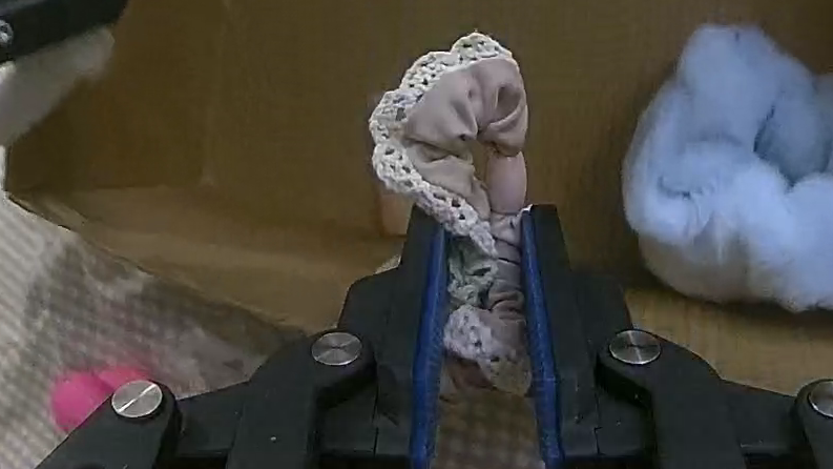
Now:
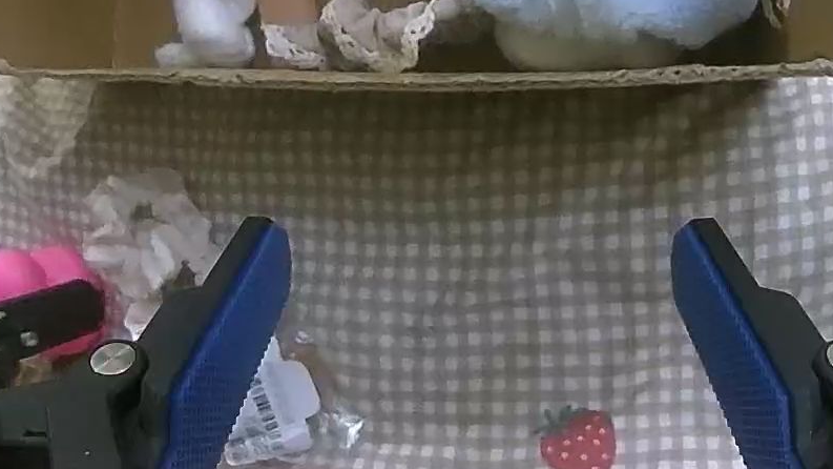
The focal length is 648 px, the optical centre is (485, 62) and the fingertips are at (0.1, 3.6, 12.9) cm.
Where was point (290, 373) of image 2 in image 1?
out of view
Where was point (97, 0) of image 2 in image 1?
[186, 108]
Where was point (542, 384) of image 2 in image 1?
out of view
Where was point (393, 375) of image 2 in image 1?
out of view
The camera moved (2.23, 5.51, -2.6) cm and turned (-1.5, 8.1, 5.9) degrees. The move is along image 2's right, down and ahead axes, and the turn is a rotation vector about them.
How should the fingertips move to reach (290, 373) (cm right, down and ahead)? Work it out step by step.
Same point in image 1: out of view, so can't triangulate
Depth ≈ 17.9 cm
Right of the camera ≈ -6.1 cm
Down from the camera ≈ 9.7 cm
Offset = (right, down, depth) - fingertips = (-6.1, 9.7, 17.9) - (0.1, 3.6, 12.9) = (-6.2, 6.1, 5.0) cm
Would closing now pinch that exact spot? no
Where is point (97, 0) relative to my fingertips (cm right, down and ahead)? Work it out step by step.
Same point in image 1: (186, 108)
Lens distortion: too large to triangulate
Depth ≈ 25.9 cm
Right of the camera ≈ -17.9 cm
Down from the camera ≈ -2.8 cm
Offset = (right, down, depth) - fingertips = (-17.9, -2.8, 25.9) - (0.1, 3.6, 12.9) = (-18.0, -6.4, 13.0) cm
Would closing now pinch that exact spot? no
